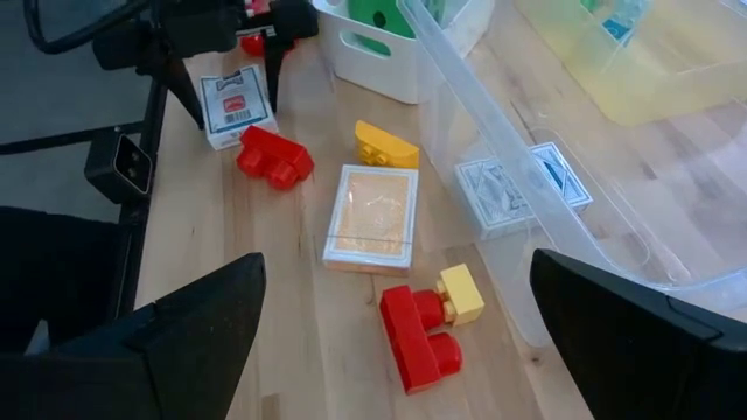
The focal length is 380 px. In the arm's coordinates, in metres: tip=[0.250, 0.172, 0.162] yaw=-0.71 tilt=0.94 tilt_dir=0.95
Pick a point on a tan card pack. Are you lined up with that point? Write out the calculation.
Tan card pack: at (372, 216)
Spot straight below the gripper: (420, 368)
Error right in the picture ≈ -0.030 m
Error up in the picture ≈ 0.116 m
Picture right, in the arm's axes = (cos(yaw), sin(yaw)) = (cos(-0.71), sin(-0.71)) = (0.758, -0.652)
Picture up, in the arm's axes = (-sin(yaw), cos(yaw)) = (0.652, 0.758)
Move = error right · picture right + error up · picture up = -0.030 · (0.758, -0.652) + 0.116 · (0.652, 0.758) = (0.053, 0.107) m
New position = tip + move = (0.250, 0.172) + (0.053, 0.107) = (0.303, 0.279) m
Distance to move = √(0.053² + 0.107²) = 0.119 m
Lined up (within 0.02 m)? 0.119 ≥ 0.02, so no
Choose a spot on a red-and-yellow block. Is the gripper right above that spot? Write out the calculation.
Red-and-yellow block: at (424, 327)
Spot straight below the gripper: (420, 368)
Error right in the picture ≈ 0.004 m
Error up in the picture ≈ 0.028 m
Picture right, in the arm's axes = (cos(yaw), sin(yaw)) = (cos(-0.71), sin(-0.71)) = (0.758, -0.652)
Picture up, in the arm's axes = (-sin(yaw), cos(yaw)) = (0.652, 0.758)
Move = error right · picture right + error up · picture up = 0.004 · (0.758, -0.652) + 0.028 · (0.652, 0.758) = (0.021, 0.019) m
New position = tip + move = (0.250, 0.172) + (0.021, 0.019) = (0.271, 0.191) m
Distance to move = √(0.021² + 0.019²) = 0.028 m
Lined up (within 0.02 m)? 0.028 ≥ 0.02, so no
